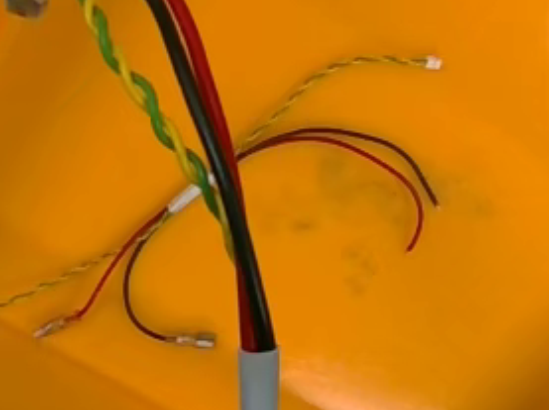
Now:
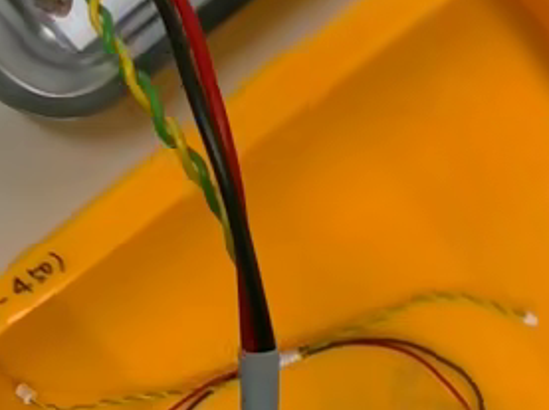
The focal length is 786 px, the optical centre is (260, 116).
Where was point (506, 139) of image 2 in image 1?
out of view
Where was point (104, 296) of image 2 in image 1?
[0, 177]
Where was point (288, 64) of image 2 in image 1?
out of view
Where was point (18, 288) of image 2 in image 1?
out of view
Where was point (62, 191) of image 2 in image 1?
out of view
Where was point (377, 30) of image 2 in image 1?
out of view
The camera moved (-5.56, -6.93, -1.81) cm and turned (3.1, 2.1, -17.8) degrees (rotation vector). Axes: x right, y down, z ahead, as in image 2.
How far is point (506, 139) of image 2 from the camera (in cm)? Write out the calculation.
Same point in image 1: out of view, so can't triangulate
Estimated depth ≈ 30.7 cm
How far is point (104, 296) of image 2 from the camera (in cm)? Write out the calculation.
Same point in image 1: (0, 177)
Lens distortion: small
With the camera's turn undone = (0, 177) rotated by (-3.1, -2.1, 17.8) degrees = (-46, 132)
Parallax in y = 132 − 296 = -164 px
Pixels from centre = 132 − 116 = 16 px
Depth = (focal length × move down − pixels from centre × move ahead) ÷ parallax = (786 × (-6.93) − 16 × (-1.81)) ÷ (-164) = (-5446.98 − (-28.96)) ÷ (-164) = -5418.02 ÷ (-164) = 33.0 cm
